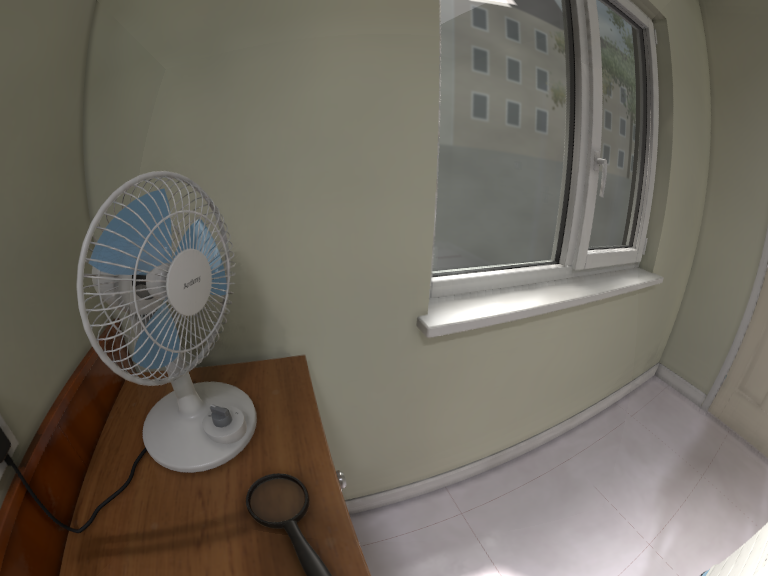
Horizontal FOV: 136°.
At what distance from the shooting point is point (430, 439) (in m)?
0.993

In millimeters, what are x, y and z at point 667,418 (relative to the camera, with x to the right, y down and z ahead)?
(1702, 784, 1298)

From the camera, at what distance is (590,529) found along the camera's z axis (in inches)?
33.06

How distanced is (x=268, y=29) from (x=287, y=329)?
2.036 ft

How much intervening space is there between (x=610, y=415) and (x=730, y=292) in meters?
1.089

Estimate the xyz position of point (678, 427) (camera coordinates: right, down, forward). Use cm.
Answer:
(173.2, 82.0, 121.0)

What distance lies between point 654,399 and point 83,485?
2.529m

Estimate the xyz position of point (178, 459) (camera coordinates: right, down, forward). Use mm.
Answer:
(-300, 250, 359)

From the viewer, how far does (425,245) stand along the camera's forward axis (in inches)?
28.22

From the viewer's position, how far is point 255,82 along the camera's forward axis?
1.563 feet

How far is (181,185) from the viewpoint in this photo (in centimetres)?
50.1

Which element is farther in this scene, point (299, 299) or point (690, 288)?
point (690, 288)

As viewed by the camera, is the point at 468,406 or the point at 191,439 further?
the point at 468,406

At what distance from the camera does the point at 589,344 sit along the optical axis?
1137 mm

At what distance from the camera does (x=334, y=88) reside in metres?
0.528

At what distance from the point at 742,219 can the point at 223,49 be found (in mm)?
2427

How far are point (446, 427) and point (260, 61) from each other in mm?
1117

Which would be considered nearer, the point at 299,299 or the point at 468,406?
the point at 299,299

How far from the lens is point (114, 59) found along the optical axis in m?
0.348

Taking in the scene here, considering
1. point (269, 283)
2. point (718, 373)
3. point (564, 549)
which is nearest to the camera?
point (269, 283)

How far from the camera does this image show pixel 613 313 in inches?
44.53

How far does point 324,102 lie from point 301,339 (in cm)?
49.9

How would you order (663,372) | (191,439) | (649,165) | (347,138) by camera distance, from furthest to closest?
(663,372)
(649,165)
(347,138)
(191,439)
